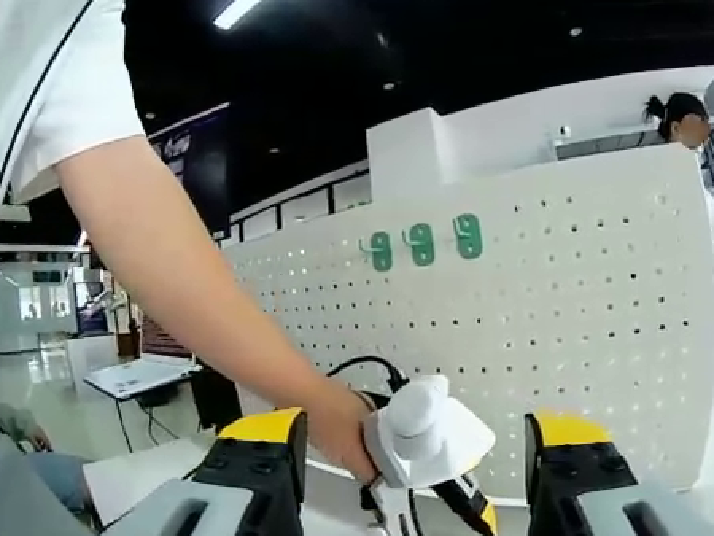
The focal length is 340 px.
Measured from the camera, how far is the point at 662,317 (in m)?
0.20

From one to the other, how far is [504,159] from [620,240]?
2.75 metres

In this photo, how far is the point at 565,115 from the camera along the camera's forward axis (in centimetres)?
222.3

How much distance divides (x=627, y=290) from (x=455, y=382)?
19.8 centimetres

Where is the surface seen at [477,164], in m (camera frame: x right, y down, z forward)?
(1.061, -0.927, 2.763)

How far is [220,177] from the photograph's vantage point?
73.4 centimetres

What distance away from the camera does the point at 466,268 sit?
1.053 ft

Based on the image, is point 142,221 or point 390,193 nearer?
point 142,221

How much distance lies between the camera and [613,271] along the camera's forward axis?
23.5 centimetres

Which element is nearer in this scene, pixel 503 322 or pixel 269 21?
pixel 503 322

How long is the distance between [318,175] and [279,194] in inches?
33.42

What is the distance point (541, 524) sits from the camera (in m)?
0.06

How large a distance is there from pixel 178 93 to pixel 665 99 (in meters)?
4.10

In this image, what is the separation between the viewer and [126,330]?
3.48 m

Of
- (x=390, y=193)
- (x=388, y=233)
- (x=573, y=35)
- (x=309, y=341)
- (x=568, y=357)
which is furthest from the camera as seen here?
(x=390, y=193)

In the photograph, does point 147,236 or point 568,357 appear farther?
point 568,357

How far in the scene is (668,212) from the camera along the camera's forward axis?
0.650ft

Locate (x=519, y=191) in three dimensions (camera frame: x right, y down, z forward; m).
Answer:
(0.152, -0.073, 0.286)

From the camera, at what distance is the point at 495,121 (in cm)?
263.0

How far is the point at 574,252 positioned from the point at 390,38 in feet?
8.31

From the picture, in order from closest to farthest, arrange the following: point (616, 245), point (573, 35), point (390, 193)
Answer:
point (616, 245)
point (573, 35)
point (390, 193)

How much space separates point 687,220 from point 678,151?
66mm

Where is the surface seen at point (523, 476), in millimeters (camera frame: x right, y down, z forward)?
(171, 232, 283)
